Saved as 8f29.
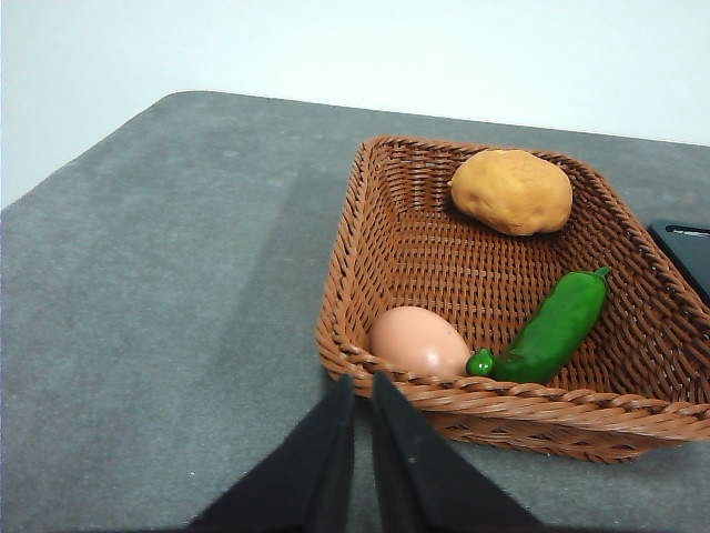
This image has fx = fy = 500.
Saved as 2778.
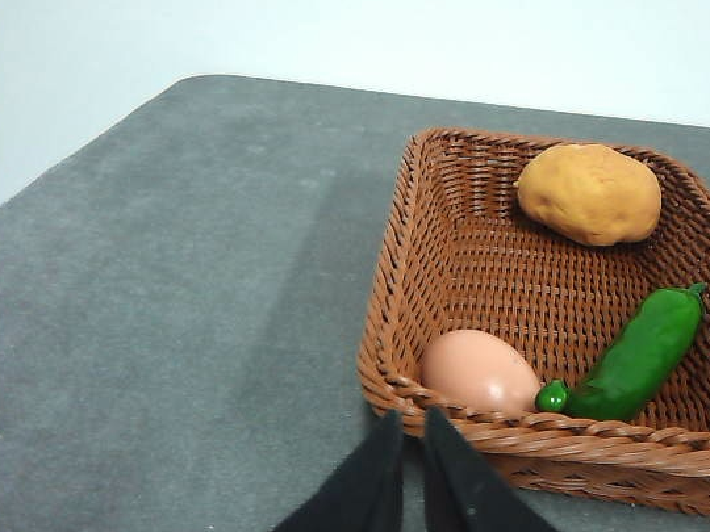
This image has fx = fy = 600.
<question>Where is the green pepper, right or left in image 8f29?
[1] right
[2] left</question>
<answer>1</answer>
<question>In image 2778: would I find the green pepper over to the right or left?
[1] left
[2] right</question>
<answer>2</answer>
